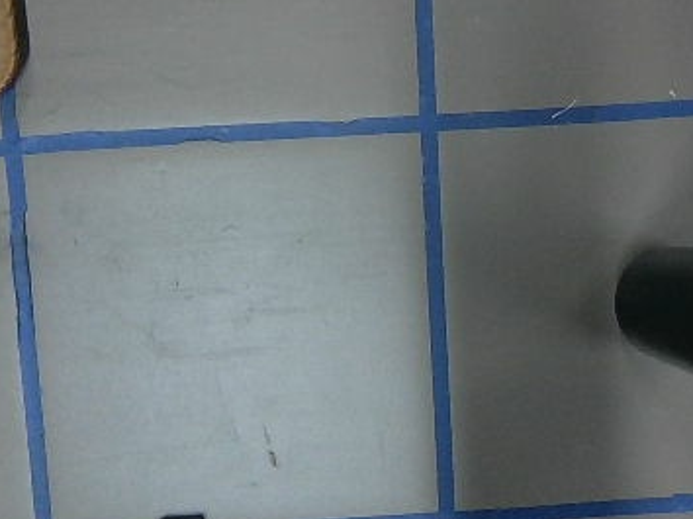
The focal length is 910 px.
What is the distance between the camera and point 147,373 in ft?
1.809

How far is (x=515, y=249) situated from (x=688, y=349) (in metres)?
0.135

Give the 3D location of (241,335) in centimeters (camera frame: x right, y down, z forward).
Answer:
(-6.2, 4.5, 54.6)

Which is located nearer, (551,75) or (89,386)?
(551,75)

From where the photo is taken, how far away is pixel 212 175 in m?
0.533

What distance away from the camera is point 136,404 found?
55.4cm

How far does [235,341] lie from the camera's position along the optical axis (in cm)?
54.6

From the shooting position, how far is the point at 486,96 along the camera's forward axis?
1.705 feet

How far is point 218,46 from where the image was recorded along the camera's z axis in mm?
523

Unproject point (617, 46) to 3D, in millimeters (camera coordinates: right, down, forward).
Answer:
(158, -124, 512)

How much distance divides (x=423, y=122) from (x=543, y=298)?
127 mm

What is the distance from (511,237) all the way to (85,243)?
0.250m

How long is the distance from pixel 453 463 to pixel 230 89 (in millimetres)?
259

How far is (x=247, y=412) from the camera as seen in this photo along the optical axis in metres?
0.552

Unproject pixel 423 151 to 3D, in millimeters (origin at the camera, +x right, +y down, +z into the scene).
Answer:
(45, -63, 526)

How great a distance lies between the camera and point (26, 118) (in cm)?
53.3

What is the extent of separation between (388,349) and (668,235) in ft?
0.589

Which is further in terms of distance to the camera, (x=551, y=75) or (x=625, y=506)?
(x=625, y=506)

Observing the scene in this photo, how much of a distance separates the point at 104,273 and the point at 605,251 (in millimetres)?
296

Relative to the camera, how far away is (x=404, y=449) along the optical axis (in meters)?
0.551
